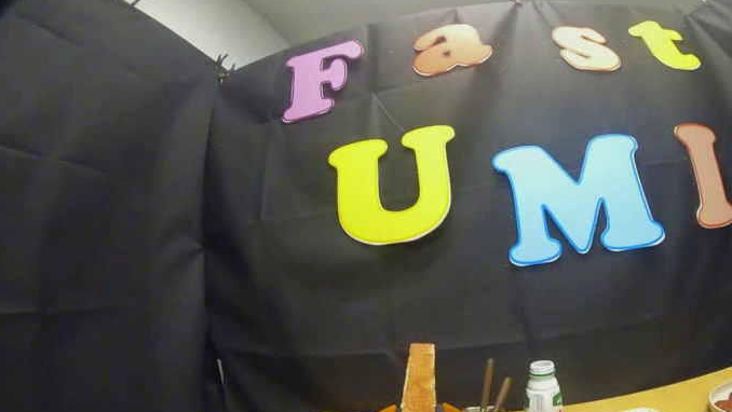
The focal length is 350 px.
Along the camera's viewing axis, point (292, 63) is 111.6 centimeters out.
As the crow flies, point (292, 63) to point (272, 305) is 89.6 centimeters.
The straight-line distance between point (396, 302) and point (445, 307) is 10.8 centimeters.
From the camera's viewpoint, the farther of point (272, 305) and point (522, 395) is point (272, 305).
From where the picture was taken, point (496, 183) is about 74.0 centimeters away.
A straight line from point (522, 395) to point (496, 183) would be 53.3 centimeters long.
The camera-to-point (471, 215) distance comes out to 73.9 centimeters.
